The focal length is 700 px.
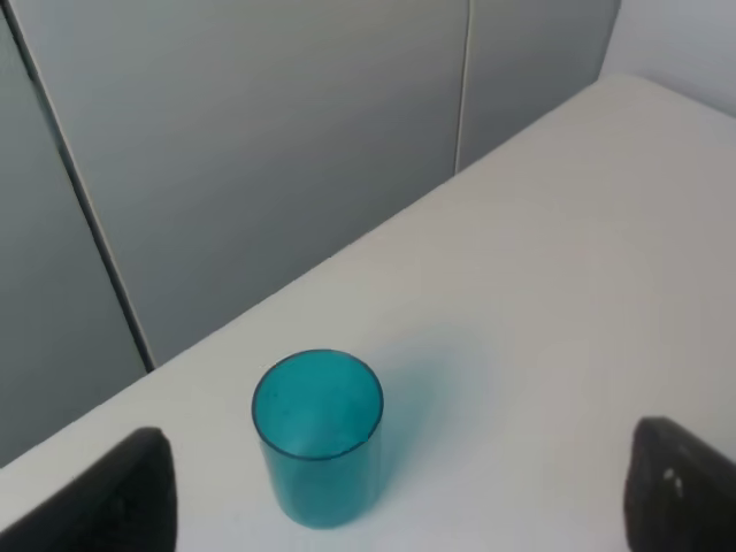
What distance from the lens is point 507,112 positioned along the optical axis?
32.88 inches

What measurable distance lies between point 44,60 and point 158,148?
0.117 meters

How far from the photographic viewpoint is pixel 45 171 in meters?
0.512

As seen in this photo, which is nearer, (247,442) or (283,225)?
(247,442)

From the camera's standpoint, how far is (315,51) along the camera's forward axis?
600 mm

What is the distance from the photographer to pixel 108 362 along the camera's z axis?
66.1 cm

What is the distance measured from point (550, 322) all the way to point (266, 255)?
0.312 metres

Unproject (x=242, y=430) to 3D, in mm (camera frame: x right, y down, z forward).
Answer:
(-78, 98, 438)

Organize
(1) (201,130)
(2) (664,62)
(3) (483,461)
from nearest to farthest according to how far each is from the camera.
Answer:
(3) (483,461) → (1) (201,130) → (2) (664,62)

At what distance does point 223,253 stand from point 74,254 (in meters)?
0.141

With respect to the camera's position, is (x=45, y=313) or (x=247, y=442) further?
(x=45, y=313)

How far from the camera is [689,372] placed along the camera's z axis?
47.7 centimetres

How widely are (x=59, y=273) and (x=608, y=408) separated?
0.430m

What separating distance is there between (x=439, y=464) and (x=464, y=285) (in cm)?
16.1

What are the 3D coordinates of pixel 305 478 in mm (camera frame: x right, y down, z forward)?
(-30, 101, 346)

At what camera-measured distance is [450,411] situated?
0.454 metres

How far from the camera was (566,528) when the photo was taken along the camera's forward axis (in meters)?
0.396

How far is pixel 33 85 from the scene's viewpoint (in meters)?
0.468

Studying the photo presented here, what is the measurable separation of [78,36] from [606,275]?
0.411 meters

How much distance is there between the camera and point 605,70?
86.0 cm

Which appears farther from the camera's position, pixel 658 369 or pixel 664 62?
pixel 664 62

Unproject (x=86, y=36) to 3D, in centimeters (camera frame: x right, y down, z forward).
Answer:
(-18.3, -15.5, 46.1)

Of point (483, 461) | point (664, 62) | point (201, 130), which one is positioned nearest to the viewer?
point (483, 461)
